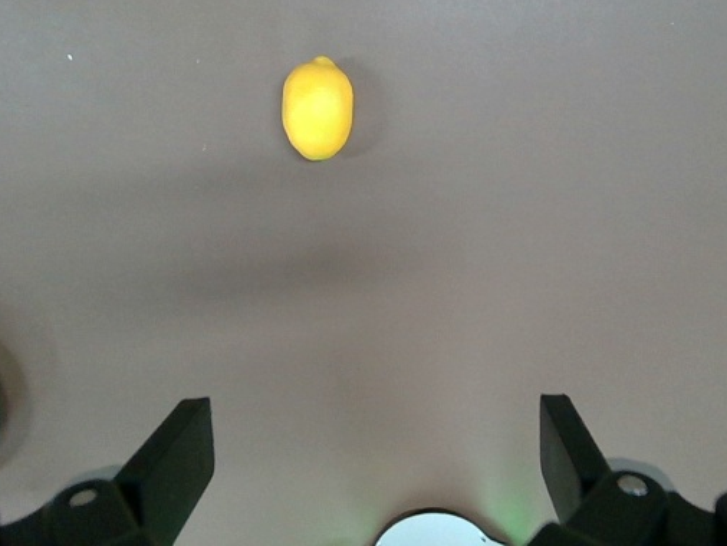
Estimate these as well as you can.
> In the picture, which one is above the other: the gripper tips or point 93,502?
The gripper tips.
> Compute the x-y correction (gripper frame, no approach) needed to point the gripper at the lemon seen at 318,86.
Left by 6.6 cm, up by 12.2 cm.
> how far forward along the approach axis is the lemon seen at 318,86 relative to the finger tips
32.3 cm.
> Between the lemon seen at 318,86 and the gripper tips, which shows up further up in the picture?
The lemon seen at 318,86.
